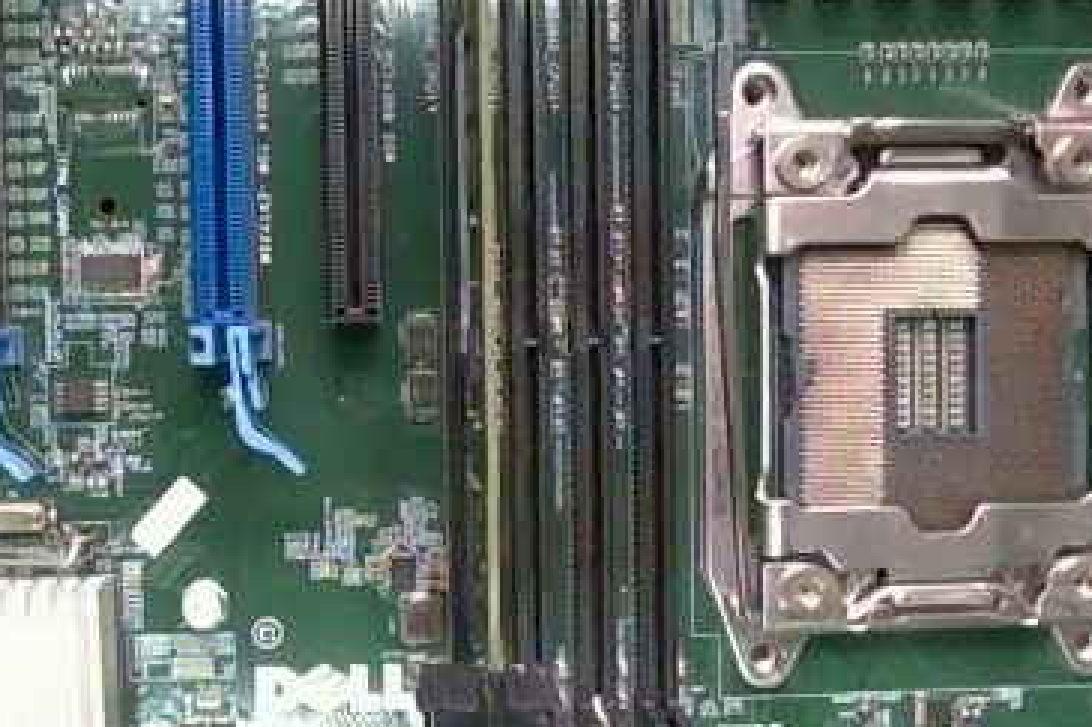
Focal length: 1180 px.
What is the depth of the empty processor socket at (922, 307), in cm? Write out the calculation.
Physical span ≈ 8.3 cm
Opposite edges: (916, 121), (934, 627)
Span in pixels = √((934 - 916)² + (627 - 121)²) = 506 px
Distance = focal length × physical span / span in pixels = 1180 × 8.3 / 506 = 19.4 cm
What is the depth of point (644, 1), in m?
0.192
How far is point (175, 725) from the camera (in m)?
0.194
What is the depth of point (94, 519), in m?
0.193
